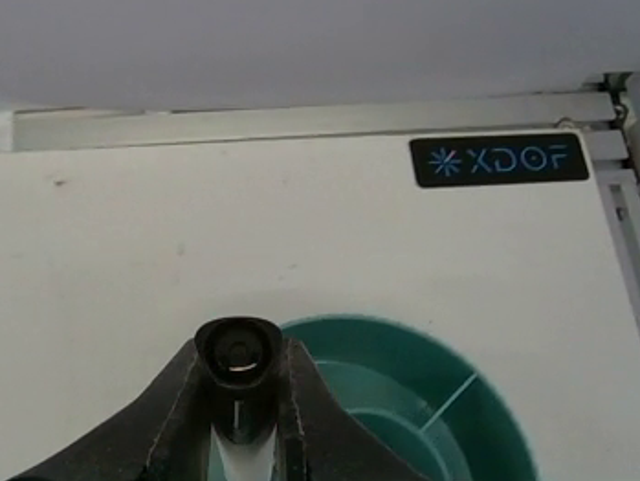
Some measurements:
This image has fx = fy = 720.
1. distance camera the point at (213, 11)
0.394 m
2. Work out how much farther the point at (250, 276) lies from the camera than the teal pot at (468, 412) does.
0.095 m
3. Which of the point at (453, 191) and the white pen at (239, 357) is at the greater distance from the camera?
the point at (453, 191)
4. how far away is the white pen at (239, 357) from the point at (457, 208)
0.319 m
5. Looking at this photo, what's the depth of the point at (165, 182)?
0.416 m
6. The point at (457, 208) is how far from the camera?
0.436 m
7. Say the depth of the point at (321, 173).
0.433 m
8. The teal pot at (468, 412) to the point at (165, 182), how far?
0.217 m
